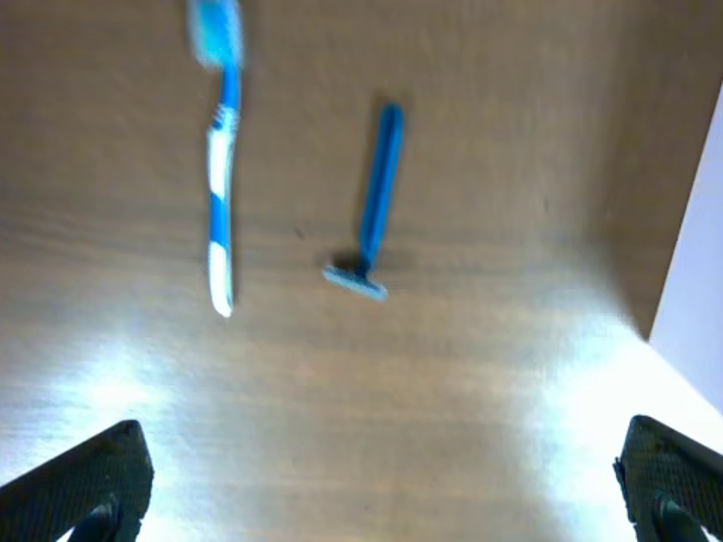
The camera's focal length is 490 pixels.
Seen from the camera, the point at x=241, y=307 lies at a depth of 13.1 in.
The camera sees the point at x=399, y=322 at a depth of 13.0 in.
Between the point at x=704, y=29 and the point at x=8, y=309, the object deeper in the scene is the point at x=8, y=309.
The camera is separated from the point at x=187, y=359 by 13.7 in.
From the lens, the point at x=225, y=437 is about 14.5 in away.
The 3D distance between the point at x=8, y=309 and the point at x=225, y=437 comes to 6.7 in.
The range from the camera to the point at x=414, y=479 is 14.7 in.
